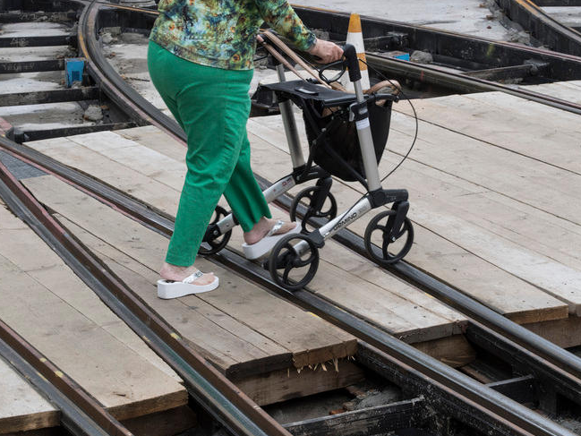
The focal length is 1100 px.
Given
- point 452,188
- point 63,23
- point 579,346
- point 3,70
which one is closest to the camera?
point 579,346

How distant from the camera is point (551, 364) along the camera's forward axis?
3.98 meters

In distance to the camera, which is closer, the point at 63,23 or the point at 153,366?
the point at 153,366

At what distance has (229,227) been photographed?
197 inches

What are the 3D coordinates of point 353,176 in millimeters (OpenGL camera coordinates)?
(265, 174, -4632)

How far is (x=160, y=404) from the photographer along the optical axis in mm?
3774

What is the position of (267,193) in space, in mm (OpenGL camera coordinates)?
(-106, 110, -4997)

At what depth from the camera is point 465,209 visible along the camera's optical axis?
5.57 meters

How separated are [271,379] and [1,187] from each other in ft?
8.17

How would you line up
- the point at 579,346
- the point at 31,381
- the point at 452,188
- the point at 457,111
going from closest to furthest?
the point at 31,381, the point at 579,346, the point at 452,188, the point at 457,111

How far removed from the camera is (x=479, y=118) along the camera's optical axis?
23.9ft

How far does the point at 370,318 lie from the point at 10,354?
4.54 ft

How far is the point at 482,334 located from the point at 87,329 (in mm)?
1540

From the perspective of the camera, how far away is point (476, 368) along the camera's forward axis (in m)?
4.33

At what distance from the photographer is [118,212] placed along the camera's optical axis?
563 centimetres

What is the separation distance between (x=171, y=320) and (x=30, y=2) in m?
10.0

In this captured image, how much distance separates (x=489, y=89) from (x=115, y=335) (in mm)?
4848

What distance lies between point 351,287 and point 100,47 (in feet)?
22.4

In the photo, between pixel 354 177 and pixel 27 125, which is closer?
pixel 354 177

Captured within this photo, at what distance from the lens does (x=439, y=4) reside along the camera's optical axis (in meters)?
13.7

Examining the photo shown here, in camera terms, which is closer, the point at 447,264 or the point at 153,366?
the point at 153,366

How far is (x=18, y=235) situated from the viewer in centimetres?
528

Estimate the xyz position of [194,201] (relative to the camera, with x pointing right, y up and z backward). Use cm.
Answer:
(-39, 6, -444)
